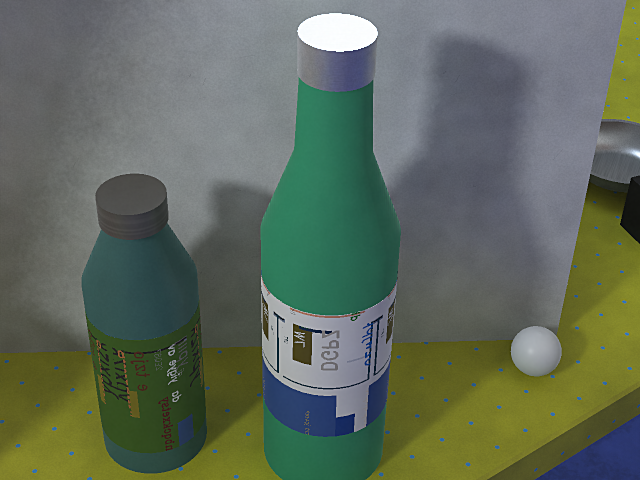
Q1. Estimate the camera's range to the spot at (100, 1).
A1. 0.483 m.

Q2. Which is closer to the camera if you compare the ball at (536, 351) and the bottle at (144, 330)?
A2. The bottle.

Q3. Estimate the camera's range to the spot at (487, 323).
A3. 0.616 m.

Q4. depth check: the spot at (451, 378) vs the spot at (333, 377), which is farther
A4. The spot at (451, 378).

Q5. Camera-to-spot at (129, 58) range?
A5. 0.501 m.

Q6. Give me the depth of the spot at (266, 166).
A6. 0.542 m.

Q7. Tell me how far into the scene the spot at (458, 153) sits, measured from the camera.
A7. 0.544 m.

